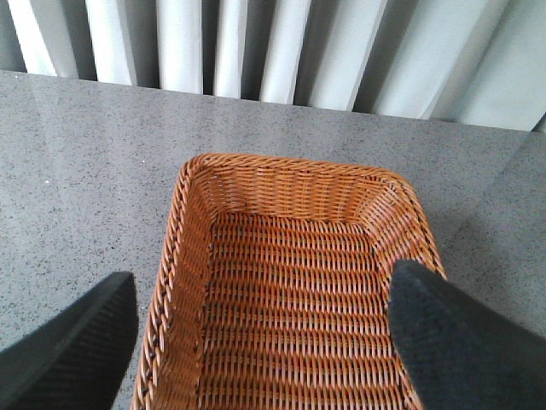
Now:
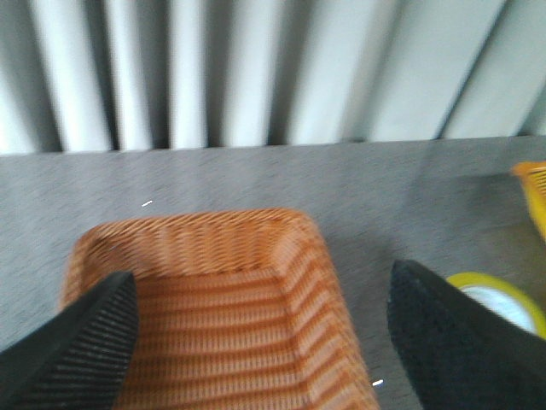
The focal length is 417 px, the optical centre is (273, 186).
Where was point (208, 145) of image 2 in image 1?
[294, 104]
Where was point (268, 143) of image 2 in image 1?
[354, 111]
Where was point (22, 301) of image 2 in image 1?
[121, 215]
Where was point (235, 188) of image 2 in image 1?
[323, 147]
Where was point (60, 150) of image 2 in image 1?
[158, 87]
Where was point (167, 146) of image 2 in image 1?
[257, 98]
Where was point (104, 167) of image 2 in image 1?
[198, 108]
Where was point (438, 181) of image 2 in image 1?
[534, 173]
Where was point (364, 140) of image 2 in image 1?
[456, 121]
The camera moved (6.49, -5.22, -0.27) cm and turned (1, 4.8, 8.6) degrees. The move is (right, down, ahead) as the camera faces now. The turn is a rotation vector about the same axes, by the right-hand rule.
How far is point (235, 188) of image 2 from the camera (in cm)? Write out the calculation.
In image 1: (323, 147)
Lens distortion: small
With the camera's turn undone = (323, 147) rotated by (-1, -4.8, -8.6) degrees = (282, 150)
Parallax in x = 282 - 235 = 47 px
Pixels from centre = 282 - 273 = 9 px
Depth = (focal length × move right - pixels from centre × move ahead) / parallax = (417 × 6.49 - 9 × (-0.27)) / 47 = (2706.33 - (-2.43)) / 47 = 2708.76 / 47 = 57.6 cm
